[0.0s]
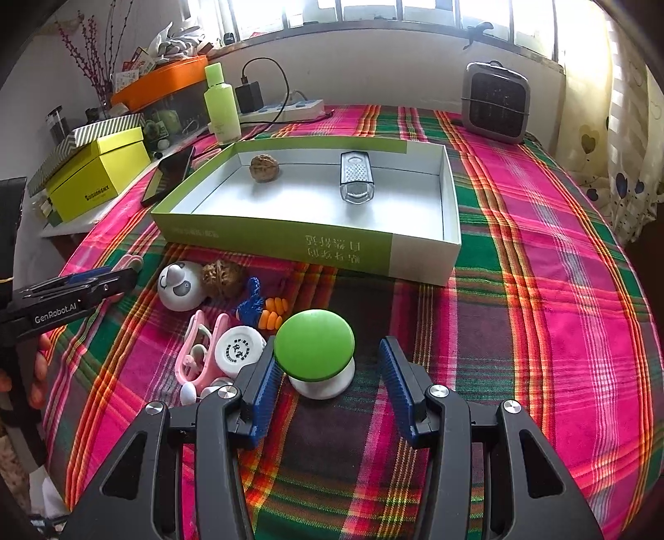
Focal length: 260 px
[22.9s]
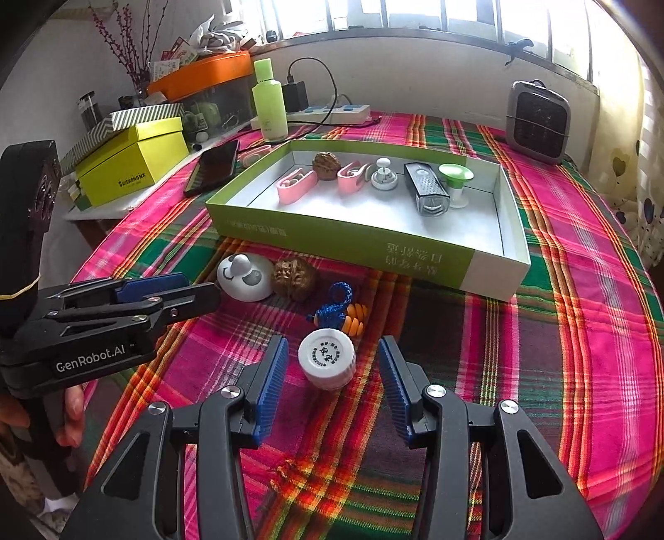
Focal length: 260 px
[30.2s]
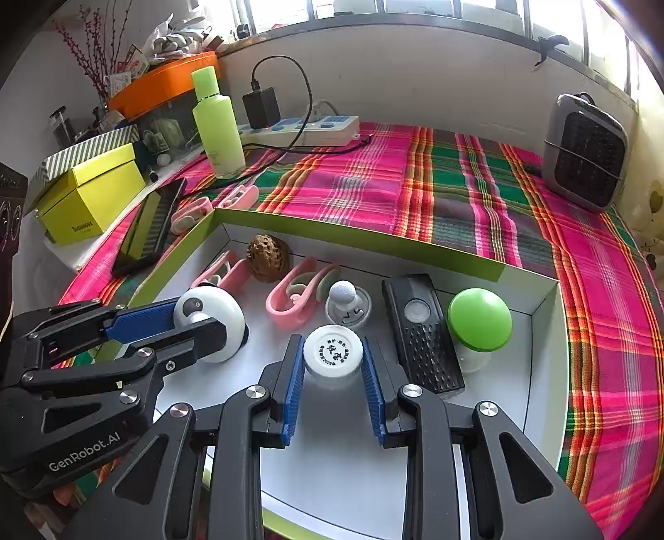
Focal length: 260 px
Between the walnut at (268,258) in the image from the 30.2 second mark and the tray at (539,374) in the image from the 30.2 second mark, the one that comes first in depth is the tray.
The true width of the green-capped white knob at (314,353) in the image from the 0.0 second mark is 0.032 meters.
